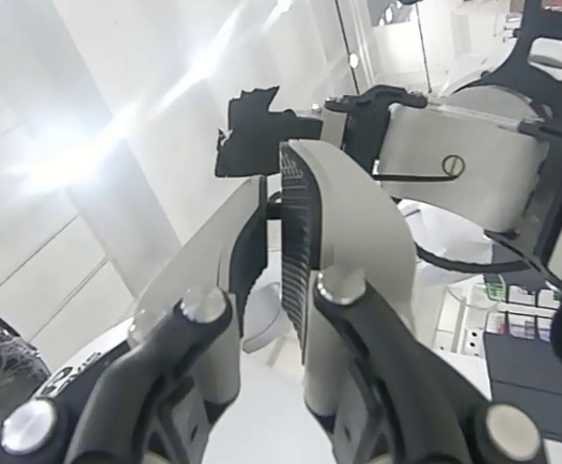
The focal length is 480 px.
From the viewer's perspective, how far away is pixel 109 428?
77 mm

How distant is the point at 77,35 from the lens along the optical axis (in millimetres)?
3511

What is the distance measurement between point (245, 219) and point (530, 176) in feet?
0.507

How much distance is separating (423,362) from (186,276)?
53 millimetres

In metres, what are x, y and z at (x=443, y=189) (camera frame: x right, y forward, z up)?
(0.080, 0.235, 0.023)

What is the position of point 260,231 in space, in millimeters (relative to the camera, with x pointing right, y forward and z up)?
(-6, 129, 1)

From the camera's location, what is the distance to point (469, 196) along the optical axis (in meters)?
0.231

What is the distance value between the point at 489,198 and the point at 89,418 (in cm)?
20.2

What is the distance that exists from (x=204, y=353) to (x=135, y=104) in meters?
4.417

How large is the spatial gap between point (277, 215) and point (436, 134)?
126 millimetres

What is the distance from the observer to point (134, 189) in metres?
4.368

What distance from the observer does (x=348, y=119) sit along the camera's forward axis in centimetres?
23.1

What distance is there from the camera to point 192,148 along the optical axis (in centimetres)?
515.0

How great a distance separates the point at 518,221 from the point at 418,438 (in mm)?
180

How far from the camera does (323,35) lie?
6.868m

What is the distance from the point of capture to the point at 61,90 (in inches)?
142.30

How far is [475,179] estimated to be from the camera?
0.226 metres

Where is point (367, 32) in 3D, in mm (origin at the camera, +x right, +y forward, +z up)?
(1339, 7072, 3141)
